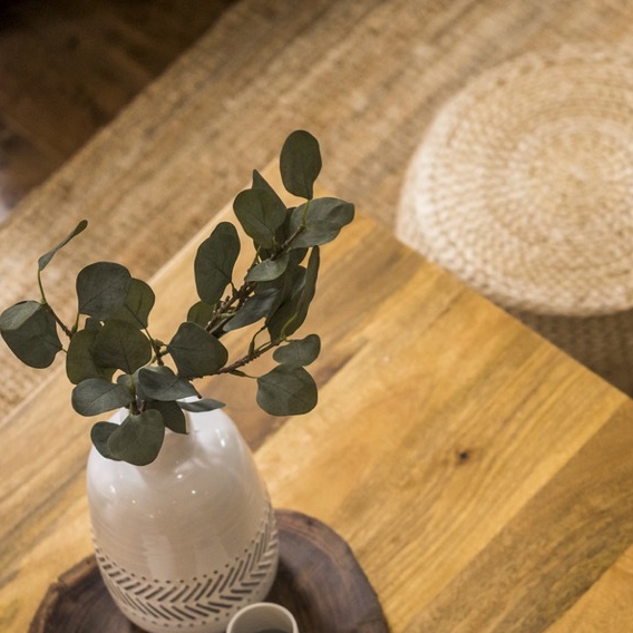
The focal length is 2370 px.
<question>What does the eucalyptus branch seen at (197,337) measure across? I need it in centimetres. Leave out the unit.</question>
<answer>20.5</answer>
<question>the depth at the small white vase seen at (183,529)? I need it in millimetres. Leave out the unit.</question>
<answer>1904</answer>
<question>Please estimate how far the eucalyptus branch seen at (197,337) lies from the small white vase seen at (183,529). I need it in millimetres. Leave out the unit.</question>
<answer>197</answer>
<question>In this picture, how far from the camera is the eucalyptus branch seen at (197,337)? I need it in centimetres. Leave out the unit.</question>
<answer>177.9</answer>
